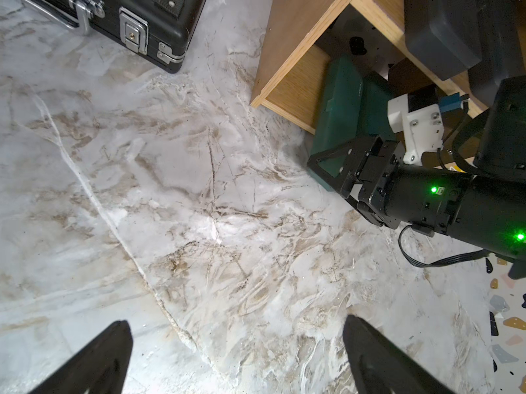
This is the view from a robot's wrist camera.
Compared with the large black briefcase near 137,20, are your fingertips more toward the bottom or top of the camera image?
bottom
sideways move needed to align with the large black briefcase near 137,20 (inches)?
left: 3.9
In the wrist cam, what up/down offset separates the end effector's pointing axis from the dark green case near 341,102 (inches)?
up: 2.6
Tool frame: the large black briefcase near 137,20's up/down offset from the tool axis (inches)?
up: 5.6
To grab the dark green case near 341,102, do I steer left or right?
right
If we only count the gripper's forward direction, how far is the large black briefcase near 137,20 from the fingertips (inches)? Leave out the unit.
8.3
